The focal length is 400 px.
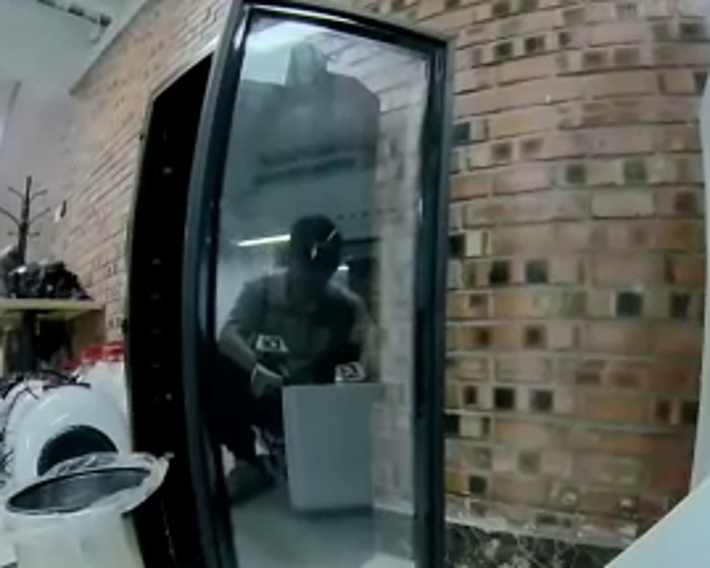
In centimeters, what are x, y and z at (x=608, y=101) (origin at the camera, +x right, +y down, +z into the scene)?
(43.0, -36.8, 64.7)

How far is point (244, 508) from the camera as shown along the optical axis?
53.8cm

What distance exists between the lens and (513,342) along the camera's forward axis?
69.4cm

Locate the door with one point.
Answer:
[703,542]

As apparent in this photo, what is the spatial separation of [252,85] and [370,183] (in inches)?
9.29

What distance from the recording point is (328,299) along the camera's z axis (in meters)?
0.621

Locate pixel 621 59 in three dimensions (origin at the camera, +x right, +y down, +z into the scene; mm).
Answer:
(454, -464, 641)

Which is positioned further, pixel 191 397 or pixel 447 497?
pixel 447 497

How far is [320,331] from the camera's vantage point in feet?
2.008

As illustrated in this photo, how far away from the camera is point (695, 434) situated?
0.457 metres

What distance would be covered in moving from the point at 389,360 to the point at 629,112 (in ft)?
2.027

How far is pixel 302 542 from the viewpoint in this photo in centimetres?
55.2

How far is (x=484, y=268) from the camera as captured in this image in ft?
2.469

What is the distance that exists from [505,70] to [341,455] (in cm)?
80.6

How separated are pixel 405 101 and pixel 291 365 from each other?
472 mm

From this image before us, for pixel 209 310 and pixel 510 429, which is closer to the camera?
pixel 209 310

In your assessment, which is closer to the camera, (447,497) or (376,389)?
(376,389)

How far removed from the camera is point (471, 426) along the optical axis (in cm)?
72.2
